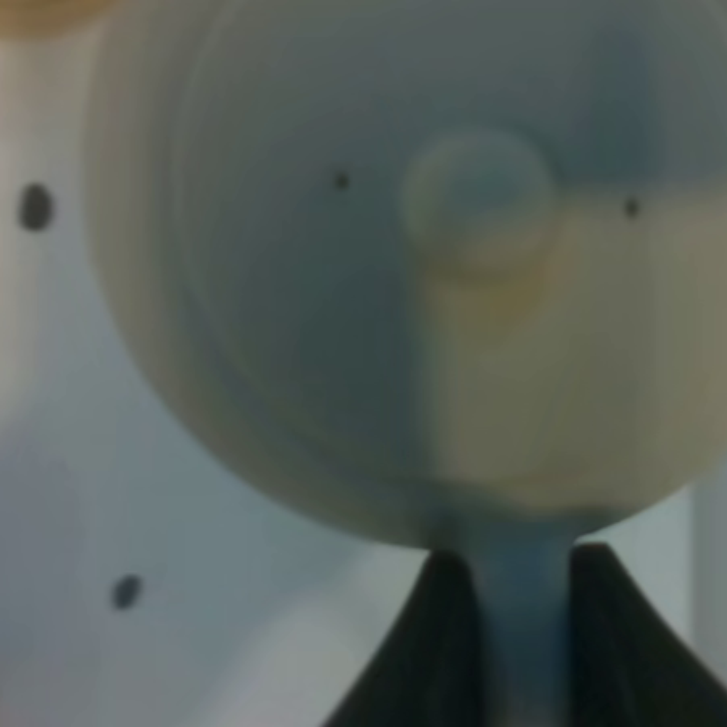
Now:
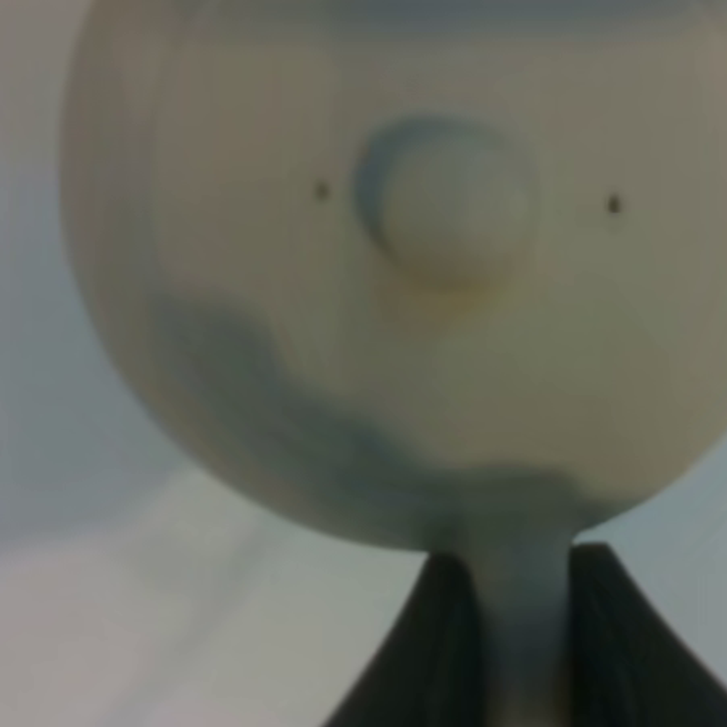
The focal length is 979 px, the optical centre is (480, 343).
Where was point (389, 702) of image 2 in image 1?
on the gripper
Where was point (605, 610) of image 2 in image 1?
on the gripper
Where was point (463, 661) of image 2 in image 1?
on the gripper
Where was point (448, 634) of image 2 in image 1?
on the gripper
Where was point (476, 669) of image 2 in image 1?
on the gripper
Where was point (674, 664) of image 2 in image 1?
on the gripper
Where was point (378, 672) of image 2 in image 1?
on the gripper
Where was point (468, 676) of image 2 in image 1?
on the gripper
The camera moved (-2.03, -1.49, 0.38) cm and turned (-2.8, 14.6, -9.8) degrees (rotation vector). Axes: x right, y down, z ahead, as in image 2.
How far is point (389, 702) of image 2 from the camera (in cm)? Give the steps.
Match in image 1: it moves with the camera, so can't triangulate
Depth: about 8.4 cm
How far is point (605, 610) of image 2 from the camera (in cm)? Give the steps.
Match in image 1: it moves with the camera, so can't triangulate
Depth: about 9.7 cm
